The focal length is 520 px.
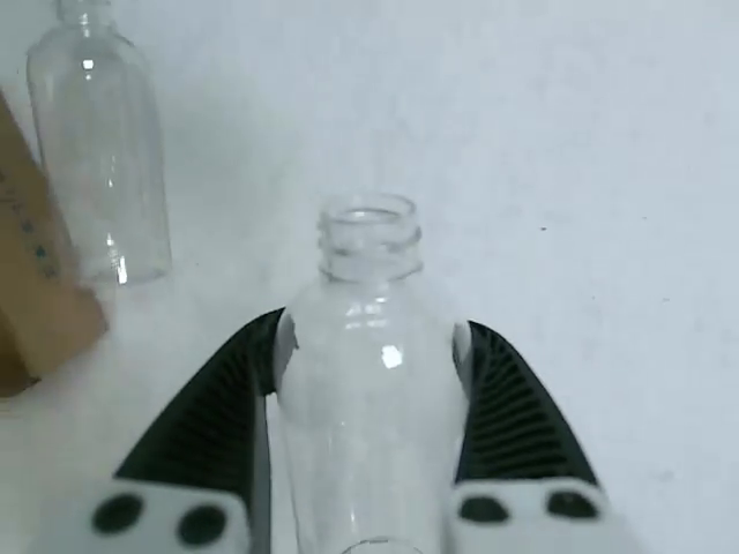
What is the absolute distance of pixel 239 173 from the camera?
0.736 feet

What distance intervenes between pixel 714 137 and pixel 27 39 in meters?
0.287

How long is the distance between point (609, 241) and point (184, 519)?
208 millimetres

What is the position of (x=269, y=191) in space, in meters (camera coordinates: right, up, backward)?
(-0.048, 0.038, -0.226)

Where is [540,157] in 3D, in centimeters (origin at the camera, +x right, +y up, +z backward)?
(6.8, 5.1, -22.0)

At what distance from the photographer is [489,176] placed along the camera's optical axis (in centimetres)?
22.2

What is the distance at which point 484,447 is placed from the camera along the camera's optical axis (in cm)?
9.2

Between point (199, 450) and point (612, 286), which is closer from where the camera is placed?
point (199, 450)

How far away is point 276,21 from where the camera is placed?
20.9 cm

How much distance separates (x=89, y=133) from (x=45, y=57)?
0.034 meters

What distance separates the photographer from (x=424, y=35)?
0.209m

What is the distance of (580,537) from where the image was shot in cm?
7.1

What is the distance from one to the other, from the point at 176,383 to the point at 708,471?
0.264 metres

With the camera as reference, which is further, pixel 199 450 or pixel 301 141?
pixel 301 141

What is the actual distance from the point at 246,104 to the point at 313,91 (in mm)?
29

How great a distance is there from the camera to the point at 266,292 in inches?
9.38

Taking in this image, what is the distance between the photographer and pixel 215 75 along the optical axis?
21.5 cm

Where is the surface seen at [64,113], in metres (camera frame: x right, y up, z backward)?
(-0.132, 0.069, -0.219)

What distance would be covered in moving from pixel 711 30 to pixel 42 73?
0.894 feet

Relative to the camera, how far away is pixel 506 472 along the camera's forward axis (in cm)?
8.6

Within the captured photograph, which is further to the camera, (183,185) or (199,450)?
(183,185)
